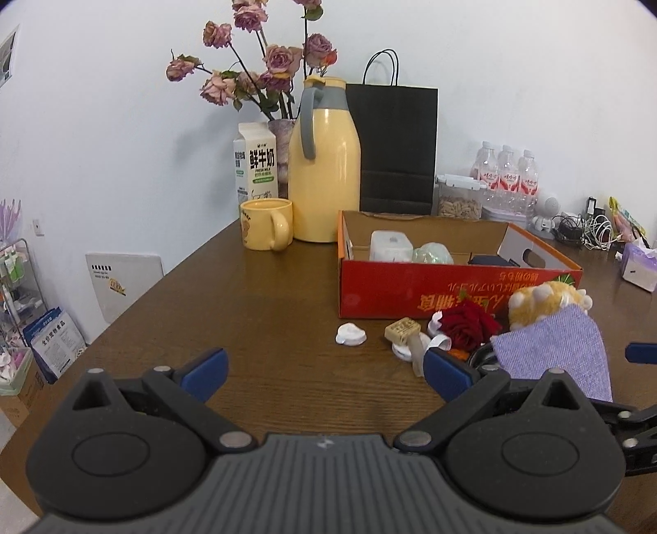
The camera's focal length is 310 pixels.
Relative to the camera, the mug at 267,224 sits at a depth of 20.2 in.
The black bag at 394,144 has a depth from the camera of 24.4 in.
In this image, the depth of the spot at pixel 472,111 is roughly 25.5 in.
The spot at pixel 541,129 appears at a camera distance of 24.7 in.
Checking the white case at 390,247 against the milk carton at 256,160, the farther from the camera turns out to be the milk carton.
